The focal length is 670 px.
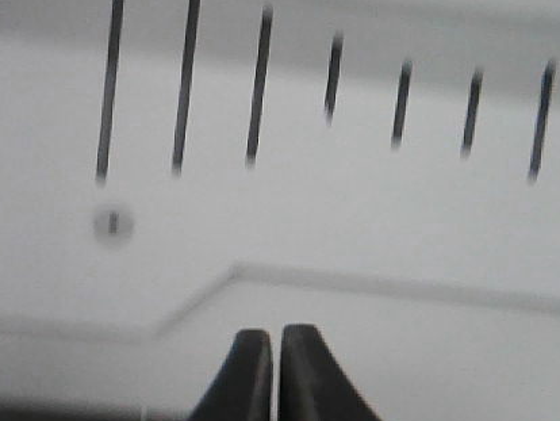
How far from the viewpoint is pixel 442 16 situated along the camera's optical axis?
90.8 centimetres

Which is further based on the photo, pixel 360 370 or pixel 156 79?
pixel 360 370

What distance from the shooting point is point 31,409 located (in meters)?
0.963

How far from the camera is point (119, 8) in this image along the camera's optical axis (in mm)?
879

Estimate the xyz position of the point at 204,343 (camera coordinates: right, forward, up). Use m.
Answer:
(-0.109, 0.967, -0.191)

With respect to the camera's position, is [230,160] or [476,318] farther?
[476,318]

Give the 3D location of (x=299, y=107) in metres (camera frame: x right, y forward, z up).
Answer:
(0.026, 0.910, 0.140)

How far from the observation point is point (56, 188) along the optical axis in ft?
2.944

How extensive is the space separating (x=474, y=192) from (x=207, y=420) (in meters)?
0.899

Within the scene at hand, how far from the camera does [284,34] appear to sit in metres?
0.901

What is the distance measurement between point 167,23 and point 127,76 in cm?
8.7

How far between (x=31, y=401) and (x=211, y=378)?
25.6 cm

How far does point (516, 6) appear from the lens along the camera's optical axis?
0.907 m

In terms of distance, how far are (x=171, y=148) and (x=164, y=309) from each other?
225 mm

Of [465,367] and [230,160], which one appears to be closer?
[230,160]

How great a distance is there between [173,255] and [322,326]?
0.239 m

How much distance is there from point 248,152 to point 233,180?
0.044m

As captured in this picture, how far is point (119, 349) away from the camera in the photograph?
957mm

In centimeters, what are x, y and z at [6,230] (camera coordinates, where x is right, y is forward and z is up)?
(-36.7, 90.1, -2.7)

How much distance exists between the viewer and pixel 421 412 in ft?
3.269

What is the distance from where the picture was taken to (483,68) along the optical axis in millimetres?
920
